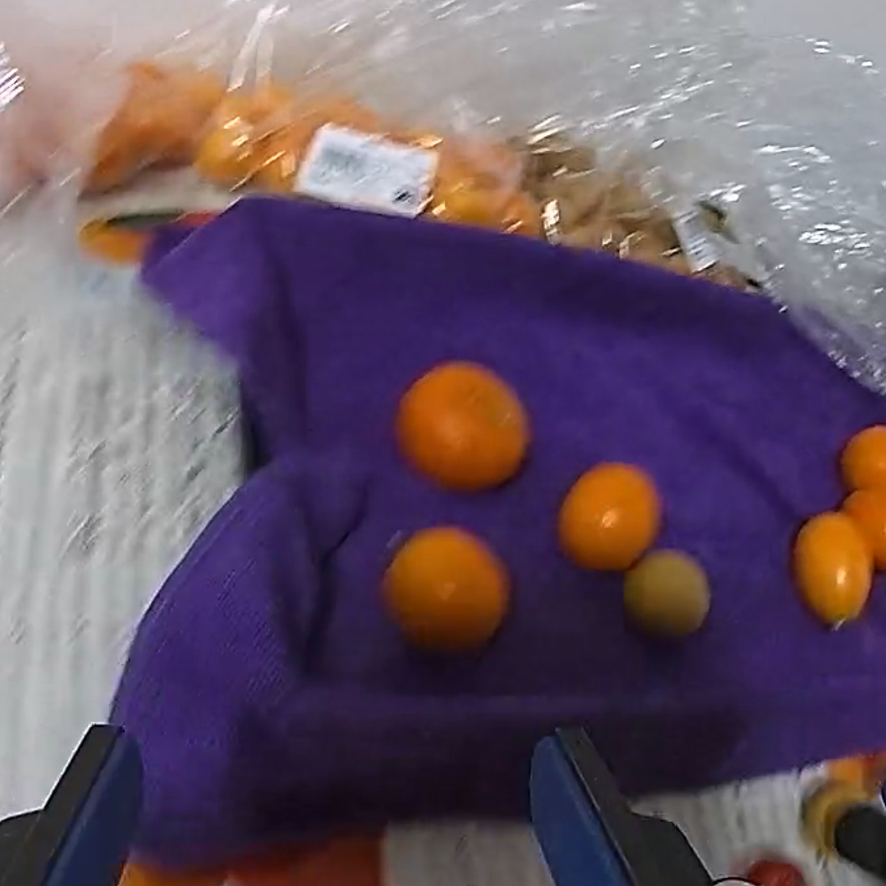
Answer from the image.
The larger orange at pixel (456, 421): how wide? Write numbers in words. Forty-one millimetres
